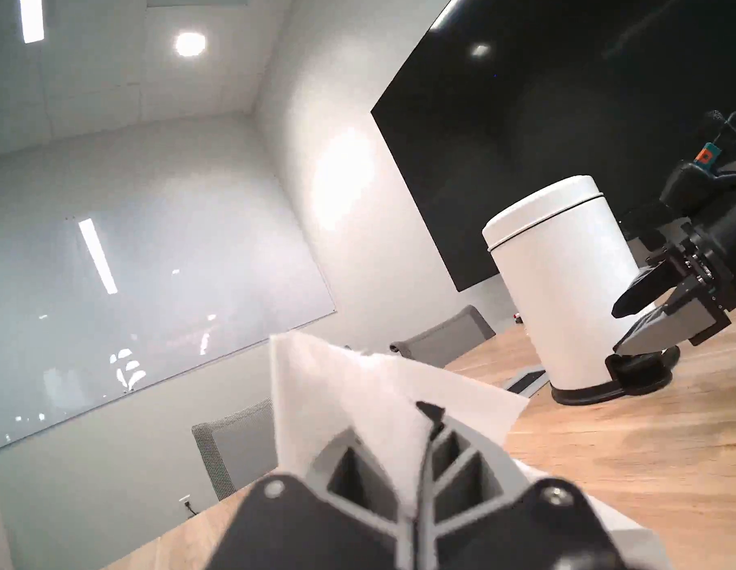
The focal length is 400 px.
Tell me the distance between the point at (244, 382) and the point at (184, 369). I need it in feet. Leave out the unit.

1.2

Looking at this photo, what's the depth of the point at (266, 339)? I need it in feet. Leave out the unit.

9.1

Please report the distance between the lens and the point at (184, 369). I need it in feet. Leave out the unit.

8.2

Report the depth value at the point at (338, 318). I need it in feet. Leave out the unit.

10.0

